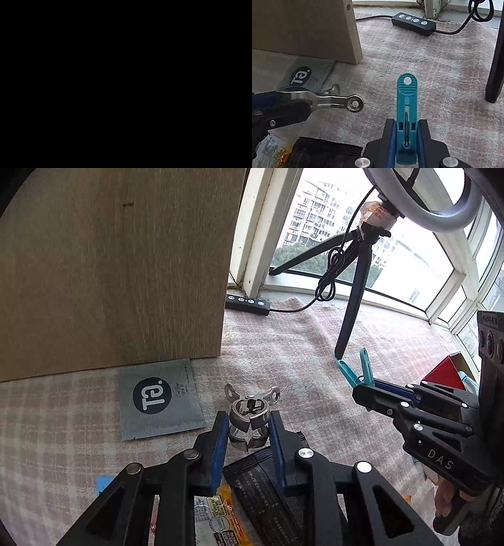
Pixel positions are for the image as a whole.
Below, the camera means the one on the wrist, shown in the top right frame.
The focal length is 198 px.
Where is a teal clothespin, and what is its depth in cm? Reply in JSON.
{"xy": [406, 106], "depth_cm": 11.8}
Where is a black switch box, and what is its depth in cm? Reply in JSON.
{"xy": [413, 23], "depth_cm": 26.5}
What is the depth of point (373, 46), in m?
0.265
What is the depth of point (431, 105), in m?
0.194
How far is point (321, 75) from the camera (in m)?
0.237
